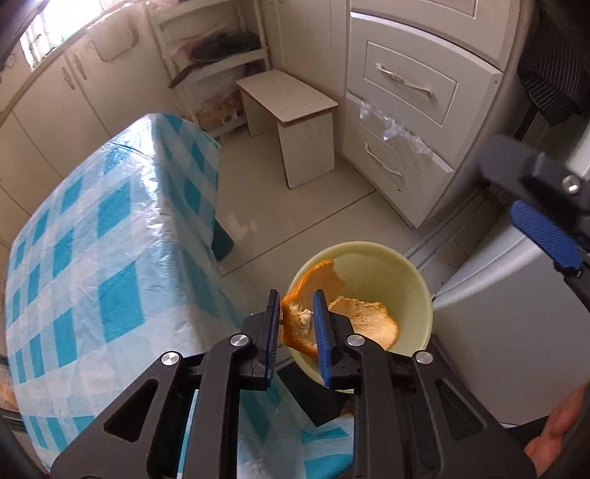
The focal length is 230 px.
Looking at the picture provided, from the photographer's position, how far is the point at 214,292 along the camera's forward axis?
0.226 metres

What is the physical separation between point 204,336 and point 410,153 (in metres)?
0.474

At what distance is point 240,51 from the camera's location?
590 millimetres

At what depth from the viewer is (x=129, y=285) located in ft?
0.469

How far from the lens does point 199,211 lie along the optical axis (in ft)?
1.305

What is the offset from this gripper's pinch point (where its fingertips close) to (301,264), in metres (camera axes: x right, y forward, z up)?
(0.021, 0.460, -0.030)

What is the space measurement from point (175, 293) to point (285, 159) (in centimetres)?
53.3

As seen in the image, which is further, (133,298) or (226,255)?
(226,255)

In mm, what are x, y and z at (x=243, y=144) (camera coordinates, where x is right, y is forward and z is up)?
(-195, 823, 372)

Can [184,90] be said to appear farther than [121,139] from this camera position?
Yes

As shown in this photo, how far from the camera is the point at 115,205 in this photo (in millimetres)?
187

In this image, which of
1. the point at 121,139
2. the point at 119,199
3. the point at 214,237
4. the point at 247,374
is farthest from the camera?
the point at 214,237

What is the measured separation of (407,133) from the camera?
1.248 feet

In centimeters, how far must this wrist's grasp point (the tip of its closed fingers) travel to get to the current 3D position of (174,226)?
12.1

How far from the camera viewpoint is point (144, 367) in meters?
0.112

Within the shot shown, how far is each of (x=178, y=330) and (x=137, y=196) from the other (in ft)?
0.473

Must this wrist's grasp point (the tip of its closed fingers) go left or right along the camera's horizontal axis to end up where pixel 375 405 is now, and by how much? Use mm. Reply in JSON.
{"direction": "right", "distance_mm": 22}

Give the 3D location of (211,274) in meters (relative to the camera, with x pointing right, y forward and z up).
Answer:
(-0.099, 0.259, -0.042)

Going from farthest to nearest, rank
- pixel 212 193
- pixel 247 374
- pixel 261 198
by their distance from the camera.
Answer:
pixel 261 198
pixel 212 193
pixel 247 374

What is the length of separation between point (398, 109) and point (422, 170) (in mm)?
134

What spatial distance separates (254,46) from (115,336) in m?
0.923

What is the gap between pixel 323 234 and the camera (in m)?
0.625

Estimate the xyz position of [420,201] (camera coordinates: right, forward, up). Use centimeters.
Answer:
(29.0, 45.9, 8.7)

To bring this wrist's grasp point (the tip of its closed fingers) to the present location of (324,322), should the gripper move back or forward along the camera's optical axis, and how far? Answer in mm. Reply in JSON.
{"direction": "back", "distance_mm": 40}

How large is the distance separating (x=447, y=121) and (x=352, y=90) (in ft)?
0.854

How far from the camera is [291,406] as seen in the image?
0.250 meters

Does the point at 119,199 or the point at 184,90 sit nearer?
the point at 119,199
